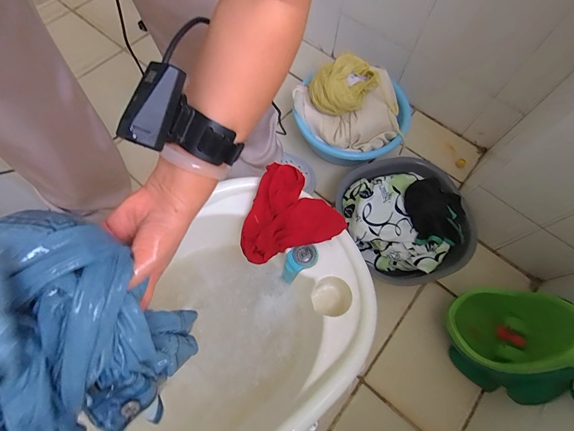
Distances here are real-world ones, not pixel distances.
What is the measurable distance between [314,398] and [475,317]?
16.24 inches

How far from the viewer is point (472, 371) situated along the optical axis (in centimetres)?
66.5

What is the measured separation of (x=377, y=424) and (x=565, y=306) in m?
0.420

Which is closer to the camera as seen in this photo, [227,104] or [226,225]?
[227,104]

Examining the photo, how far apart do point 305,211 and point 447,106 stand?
2.106ft

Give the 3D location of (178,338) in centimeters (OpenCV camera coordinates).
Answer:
(-13.3, 15.0, 37.1)

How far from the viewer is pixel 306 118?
0.787 metres

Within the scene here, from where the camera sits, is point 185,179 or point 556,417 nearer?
point 185,179

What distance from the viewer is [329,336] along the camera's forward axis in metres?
0.513

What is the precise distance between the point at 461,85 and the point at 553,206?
39.3 centimetres

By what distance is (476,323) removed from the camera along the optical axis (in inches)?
26.18

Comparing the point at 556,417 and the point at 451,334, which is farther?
the point at 556,417

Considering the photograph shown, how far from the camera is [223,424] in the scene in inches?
22.24

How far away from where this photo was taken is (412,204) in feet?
2.142

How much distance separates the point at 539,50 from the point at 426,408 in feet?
2.750

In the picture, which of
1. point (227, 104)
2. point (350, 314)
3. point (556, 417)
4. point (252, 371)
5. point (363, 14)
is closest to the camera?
point (227, 104)

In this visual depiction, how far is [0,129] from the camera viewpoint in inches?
18.78

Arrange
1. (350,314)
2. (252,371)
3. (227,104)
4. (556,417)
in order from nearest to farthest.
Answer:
(227,104) → (350,314) → (252,371) → (556,417)

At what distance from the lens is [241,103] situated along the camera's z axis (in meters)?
0.264

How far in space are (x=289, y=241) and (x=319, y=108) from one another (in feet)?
1.303

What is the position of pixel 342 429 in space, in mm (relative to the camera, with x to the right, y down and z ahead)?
(119, 460, 652)

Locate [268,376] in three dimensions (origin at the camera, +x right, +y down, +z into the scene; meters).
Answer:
(-0.036, 0.314, 0.593)

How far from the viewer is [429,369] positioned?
699mm
